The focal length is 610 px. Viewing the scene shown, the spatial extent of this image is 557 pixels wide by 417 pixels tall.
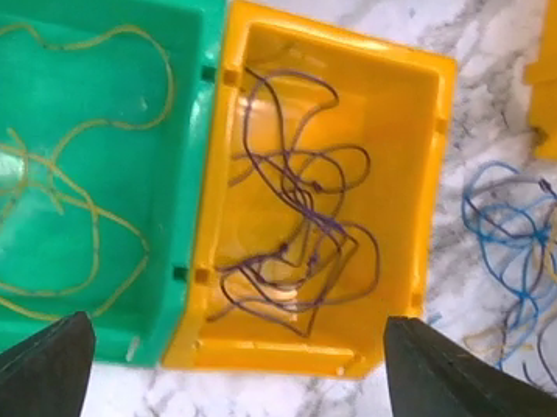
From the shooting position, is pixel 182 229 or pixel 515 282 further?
pixel 515 282

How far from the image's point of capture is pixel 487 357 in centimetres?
41.7

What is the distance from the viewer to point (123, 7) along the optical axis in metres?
0.272

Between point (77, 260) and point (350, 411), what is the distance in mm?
195

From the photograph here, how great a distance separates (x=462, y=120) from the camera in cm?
40.5

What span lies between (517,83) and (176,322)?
0.285 metres

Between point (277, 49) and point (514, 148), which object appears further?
point (514, 148)

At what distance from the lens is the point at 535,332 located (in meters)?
0.430

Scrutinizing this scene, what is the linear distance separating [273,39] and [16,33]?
132mm

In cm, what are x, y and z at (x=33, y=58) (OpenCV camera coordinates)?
(-12.6, -7.7, 31.7)

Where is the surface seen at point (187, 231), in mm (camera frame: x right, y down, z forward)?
(-40, 10, 270)

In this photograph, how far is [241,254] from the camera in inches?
13.97

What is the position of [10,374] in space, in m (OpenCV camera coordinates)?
(-0.045, 0.028, 0.100)

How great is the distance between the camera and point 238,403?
36.1 centimetres

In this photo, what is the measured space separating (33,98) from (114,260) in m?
0.094

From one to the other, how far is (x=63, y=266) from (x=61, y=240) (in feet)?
0.047

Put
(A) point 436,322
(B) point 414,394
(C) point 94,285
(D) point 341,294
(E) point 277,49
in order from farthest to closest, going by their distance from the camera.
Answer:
(A) point 436,322
(D) point 341,294
(C) point 94,285
(E) point 277,49
(B) point 414,394

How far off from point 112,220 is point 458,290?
23.0 centimetres

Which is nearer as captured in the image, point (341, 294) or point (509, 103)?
point (341, 294)

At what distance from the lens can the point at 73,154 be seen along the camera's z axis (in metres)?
0.325

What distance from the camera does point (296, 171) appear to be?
0.362 m

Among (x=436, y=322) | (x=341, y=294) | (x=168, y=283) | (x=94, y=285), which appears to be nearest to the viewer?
(x=168, y=283)

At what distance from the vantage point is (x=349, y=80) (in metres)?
0.336
